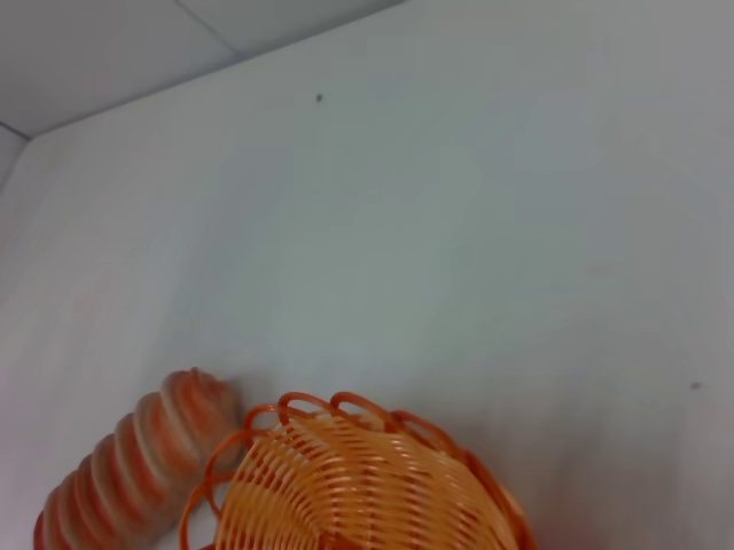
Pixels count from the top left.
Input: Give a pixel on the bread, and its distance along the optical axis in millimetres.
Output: (132, 463), 360 mm
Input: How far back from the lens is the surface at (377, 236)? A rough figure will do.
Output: ~383 mm
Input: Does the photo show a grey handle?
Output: no
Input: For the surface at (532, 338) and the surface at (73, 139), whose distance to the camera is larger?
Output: the surface at (73, 139)
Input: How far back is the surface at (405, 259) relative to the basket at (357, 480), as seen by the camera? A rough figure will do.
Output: ~88 mm
